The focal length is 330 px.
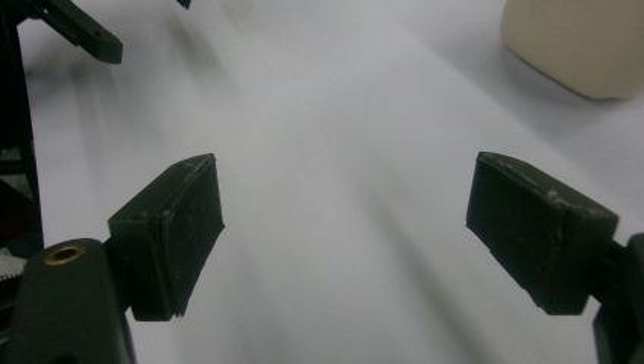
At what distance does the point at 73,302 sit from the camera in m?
0.055

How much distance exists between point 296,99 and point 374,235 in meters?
0.111

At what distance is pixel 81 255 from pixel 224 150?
0.160m

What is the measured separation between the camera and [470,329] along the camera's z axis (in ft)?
0.456

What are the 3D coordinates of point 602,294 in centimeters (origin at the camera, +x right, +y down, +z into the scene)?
(5.8, 2.3, 6.7)

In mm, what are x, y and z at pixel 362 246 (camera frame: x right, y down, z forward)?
(21, 33, 167)

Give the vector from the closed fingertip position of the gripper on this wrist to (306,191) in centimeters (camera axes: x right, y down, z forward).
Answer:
(-1.8, -0.1, 7.8)

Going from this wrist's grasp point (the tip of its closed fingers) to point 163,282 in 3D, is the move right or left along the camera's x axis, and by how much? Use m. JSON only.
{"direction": "left", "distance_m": 0.043}

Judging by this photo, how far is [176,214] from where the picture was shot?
73 mm

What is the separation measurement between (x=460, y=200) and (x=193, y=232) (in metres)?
0.132

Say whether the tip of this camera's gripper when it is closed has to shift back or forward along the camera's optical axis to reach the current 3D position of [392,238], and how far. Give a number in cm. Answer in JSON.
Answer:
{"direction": "forward", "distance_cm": 5.3}

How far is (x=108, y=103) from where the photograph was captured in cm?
27.9

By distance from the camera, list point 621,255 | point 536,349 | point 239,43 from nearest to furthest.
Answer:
point 621,255
point 536,349
point 239,43

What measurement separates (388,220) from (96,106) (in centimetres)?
26.7

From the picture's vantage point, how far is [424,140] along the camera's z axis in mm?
186

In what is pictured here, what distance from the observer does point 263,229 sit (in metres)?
0.186

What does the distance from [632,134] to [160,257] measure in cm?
20.9

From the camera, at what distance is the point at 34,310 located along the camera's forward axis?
0.054m

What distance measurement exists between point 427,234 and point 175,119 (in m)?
0.198

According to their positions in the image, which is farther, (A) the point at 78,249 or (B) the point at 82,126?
(B) the point at 82,126

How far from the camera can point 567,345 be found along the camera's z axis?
128 mm

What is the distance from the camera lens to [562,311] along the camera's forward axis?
0.074 meters

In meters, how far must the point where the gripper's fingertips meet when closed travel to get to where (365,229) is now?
0.063

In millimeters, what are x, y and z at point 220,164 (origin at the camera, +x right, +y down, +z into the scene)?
(-66, -11, 216)

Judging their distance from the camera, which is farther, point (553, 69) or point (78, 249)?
point (553, 69)

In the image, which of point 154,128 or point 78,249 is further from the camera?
point 154,128

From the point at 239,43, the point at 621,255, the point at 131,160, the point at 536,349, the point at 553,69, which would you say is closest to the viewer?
the point at 621,255
